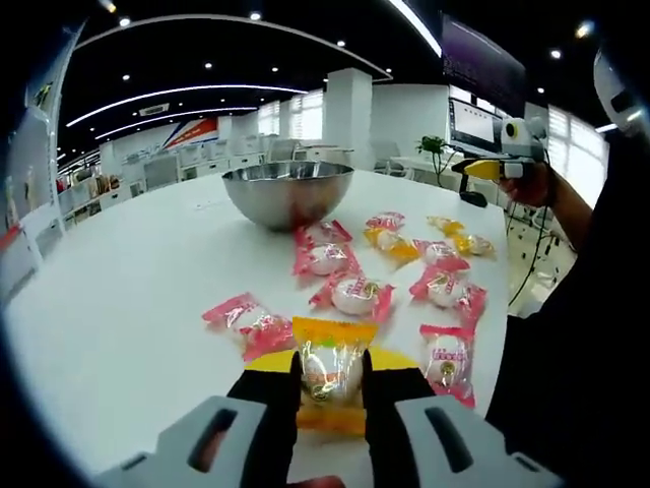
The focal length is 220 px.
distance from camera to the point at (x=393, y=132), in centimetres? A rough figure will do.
Estimated at 438 cm.

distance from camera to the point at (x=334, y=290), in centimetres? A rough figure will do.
Estimated at 18 cm.

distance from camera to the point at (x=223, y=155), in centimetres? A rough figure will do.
Estimated at 207 cm.

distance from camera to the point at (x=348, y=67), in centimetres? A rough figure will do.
Estimated at 322 cm.

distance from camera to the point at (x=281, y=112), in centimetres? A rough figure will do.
Estimated at 528 cm.

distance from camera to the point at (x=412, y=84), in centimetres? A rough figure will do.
Estimated at 361 cm.

